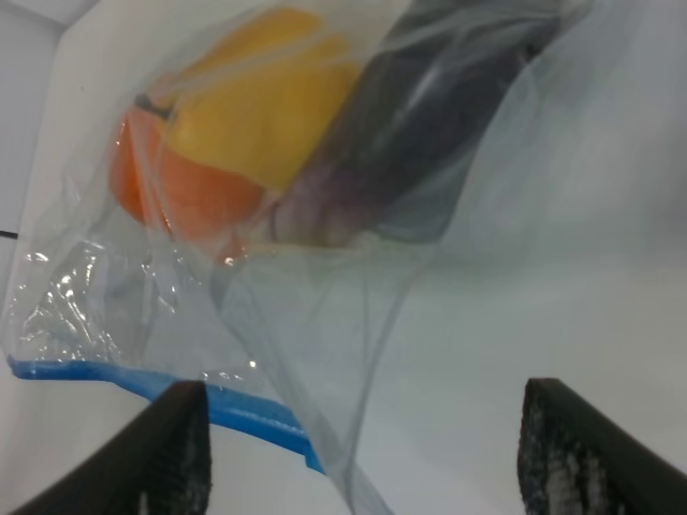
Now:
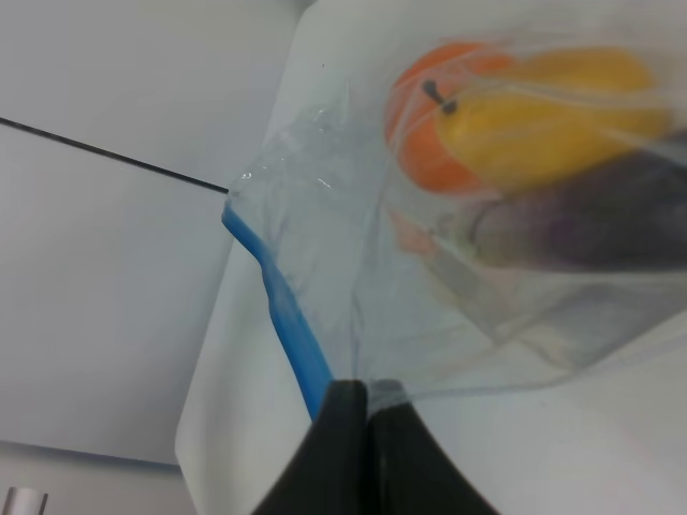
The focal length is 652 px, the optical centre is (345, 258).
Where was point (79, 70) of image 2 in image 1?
out of view
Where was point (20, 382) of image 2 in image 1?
out of view
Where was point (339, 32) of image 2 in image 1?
[93, 53]
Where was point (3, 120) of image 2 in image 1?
out of view
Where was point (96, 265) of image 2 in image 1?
out of view
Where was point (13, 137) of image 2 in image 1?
out of view
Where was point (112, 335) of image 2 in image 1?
out of view
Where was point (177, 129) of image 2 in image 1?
out of view
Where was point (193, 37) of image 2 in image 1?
out of view
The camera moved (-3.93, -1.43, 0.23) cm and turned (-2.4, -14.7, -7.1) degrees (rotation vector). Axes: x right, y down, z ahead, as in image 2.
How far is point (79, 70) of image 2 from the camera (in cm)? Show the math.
Match in image 1: out of view, so can't triangulate
Depth ≈ 68.5 cm
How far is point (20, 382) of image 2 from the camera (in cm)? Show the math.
Match in image 1: out of view, so can't triangulate
Depth ≈ 74.3 cm
